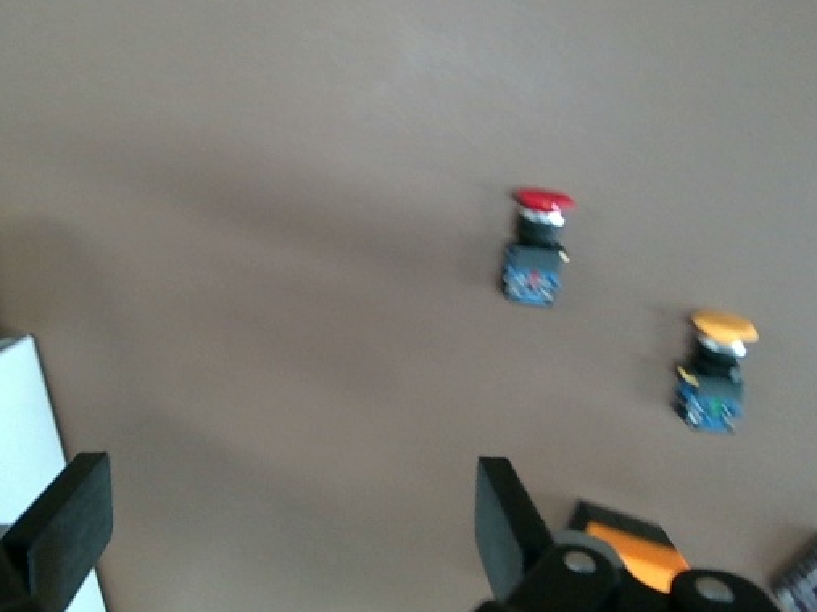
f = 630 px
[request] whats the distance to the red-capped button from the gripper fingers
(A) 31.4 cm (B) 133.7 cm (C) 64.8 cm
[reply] A
